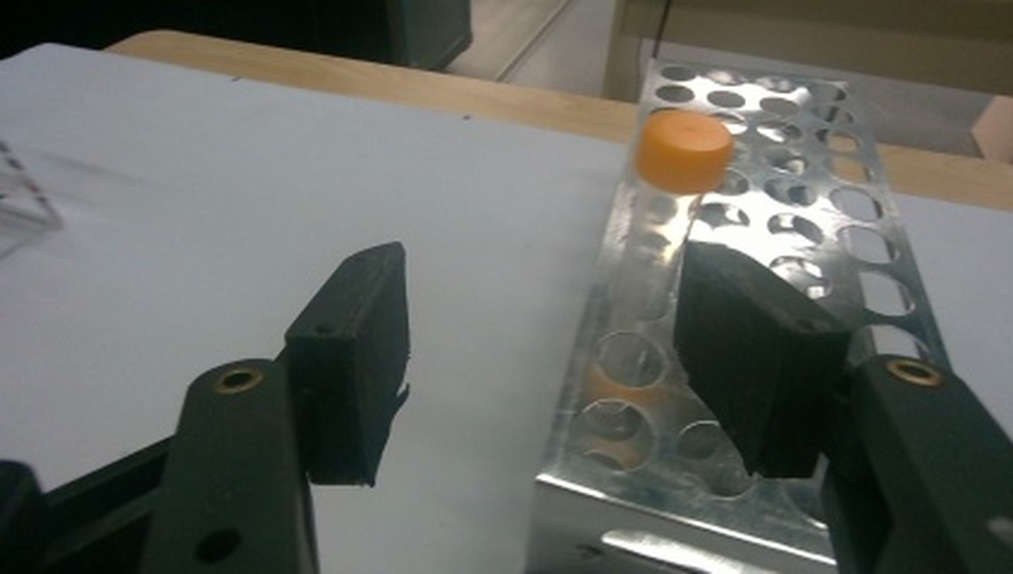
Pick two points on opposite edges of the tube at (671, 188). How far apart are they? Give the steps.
Real size ~ 5.8 cm
Edges: (628, 318), (696, 114)
Size in pixels = sqrt((696 - 628)**2 + (318 - 114)**2) = 215 px
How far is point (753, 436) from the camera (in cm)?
8.0
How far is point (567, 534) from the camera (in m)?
0.13
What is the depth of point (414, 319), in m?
0.24
